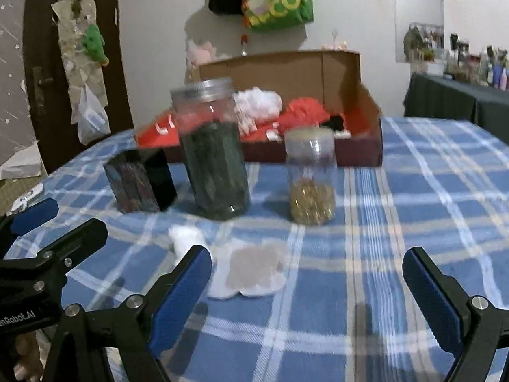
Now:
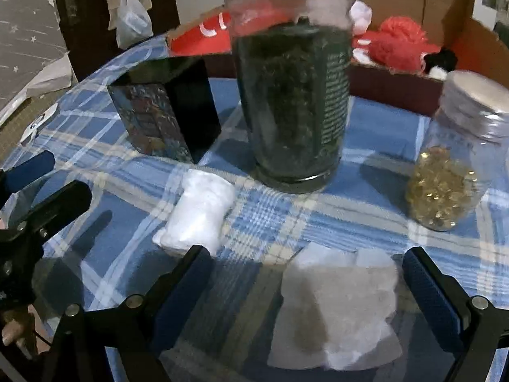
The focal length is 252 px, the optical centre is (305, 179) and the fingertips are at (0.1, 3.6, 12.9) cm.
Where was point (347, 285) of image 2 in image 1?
[253, 256]
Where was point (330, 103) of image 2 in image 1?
[230, 163]
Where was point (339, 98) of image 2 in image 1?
[234, 160]
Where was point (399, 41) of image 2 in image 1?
[298, 118]
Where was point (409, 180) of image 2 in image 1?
[290, 202]
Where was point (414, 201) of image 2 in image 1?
[293, 212]
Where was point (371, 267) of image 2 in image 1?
[267, 246]
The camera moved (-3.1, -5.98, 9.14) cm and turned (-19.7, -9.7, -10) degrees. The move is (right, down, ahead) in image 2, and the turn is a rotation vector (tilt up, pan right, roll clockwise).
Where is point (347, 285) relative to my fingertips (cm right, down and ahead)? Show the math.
Match in image 1: (253, 256)
Lens distortion: small
With the camera's turn undone = (253, 256) rotated by (19.7, 9.7, 10) degrees = (293, 161)
Parallax in y = 161 − 285 = -124 px
Pixels from centre = 161 − 179 = -18 px
Depth = (focal length × move down − pixels from centre × move ahead) ÷ parallax = (252 × (-5.98) − (-18) × 9.14) ÷ (-124) = (-1506.96 − (-164.52)) ÷ (-124) = -1342.44 ÷ (-124) = 10.8 cm
Right of the camera ≈ 1.9 cm
Down from the camera ≈ 4.9 cm
Offset = (right, down, depth) − fingertips = (1.9, 4.9, 10.8) − (0.1, 3.6, 12.9) = (1.8, 1.3, -2.1) cm
Would closing now pinch that exact spot? yes
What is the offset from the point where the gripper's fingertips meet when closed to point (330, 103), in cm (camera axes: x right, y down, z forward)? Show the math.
Match in image 1: (230, 163)
Lens distortion: too large to triangulate
Depth ≈ 11.0 cm
Right of the camera = (x − centre x) × depth ÷ focal length = (330 − 305) × 11.0 ÷ 252 = 1.1 cm
Down from the camera = (y − centre y) × depth ÷ focal length = (103 − 179) × 11.0 ÷ 252 = -3.3 cm
Offset = (right, down, depth) − fingertips = (1.1, -3.3, 11.0) − (0.1, 3.6, 12.9) = (1.0, -6.9, -1.9) cm
Would closing now pinch that exact spot? no
